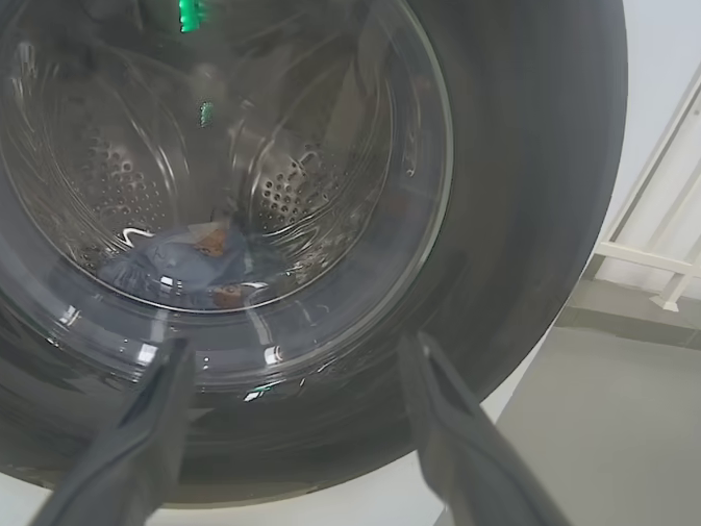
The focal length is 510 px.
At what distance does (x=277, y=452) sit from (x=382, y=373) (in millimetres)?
94

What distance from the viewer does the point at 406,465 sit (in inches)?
18.64

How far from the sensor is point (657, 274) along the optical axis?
49.71 inches

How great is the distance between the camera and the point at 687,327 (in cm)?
125.2

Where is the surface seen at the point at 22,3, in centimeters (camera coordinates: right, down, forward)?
(-17.0, -13.5, 24.7)

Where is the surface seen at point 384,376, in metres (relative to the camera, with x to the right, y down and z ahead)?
(0.024, 0.081, 0.366)

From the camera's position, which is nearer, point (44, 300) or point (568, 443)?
point (44, 300)

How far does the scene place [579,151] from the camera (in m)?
0.297

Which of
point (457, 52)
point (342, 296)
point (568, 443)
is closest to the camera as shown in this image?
point (457, 52)

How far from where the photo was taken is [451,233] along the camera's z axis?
1.087 feet

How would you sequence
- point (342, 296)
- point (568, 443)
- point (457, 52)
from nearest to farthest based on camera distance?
1. point (457, 52)
2. point (342, 296)
3. point (568, 443)

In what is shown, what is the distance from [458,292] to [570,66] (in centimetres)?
14.9

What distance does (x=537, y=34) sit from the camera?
268mm

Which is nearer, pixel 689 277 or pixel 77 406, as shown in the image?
pixel 77 406

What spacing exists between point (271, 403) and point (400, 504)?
0.717 ft

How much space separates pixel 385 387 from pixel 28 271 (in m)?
0.255

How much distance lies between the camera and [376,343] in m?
0.365

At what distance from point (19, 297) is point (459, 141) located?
0.291m

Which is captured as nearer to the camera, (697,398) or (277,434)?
(277,434)

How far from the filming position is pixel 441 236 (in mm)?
333

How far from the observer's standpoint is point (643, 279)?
1273mm

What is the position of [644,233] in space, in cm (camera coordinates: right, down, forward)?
(68.6, -6.8, 123.9)

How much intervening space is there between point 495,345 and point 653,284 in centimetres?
112.2
